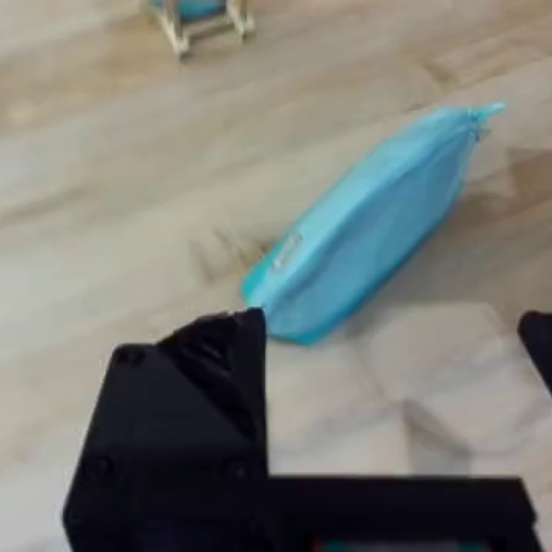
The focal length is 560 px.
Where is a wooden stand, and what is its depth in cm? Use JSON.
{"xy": [235, 22], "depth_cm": 55.4}
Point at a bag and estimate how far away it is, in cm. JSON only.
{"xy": [365, 227], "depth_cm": 39.2}
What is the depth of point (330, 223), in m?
0.389
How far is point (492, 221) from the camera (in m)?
0.487
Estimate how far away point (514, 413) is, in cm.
42.7
